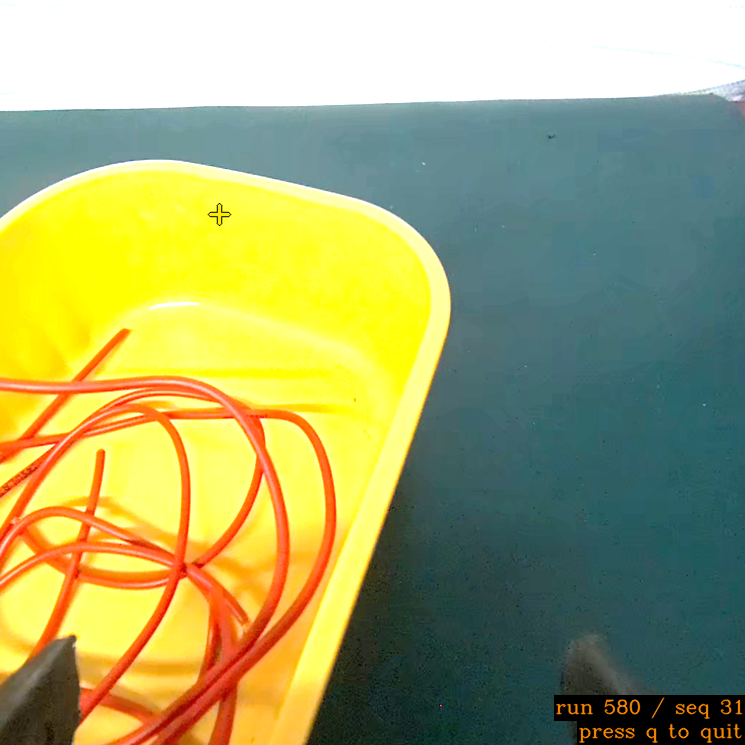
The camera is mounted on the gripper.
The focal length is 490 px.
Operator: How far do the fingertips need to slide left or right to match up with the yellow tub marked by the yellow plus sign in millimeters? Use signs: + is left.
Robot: +39
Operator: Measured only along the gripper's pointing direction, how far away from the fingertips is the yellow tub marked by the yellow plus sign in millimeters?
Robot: 146
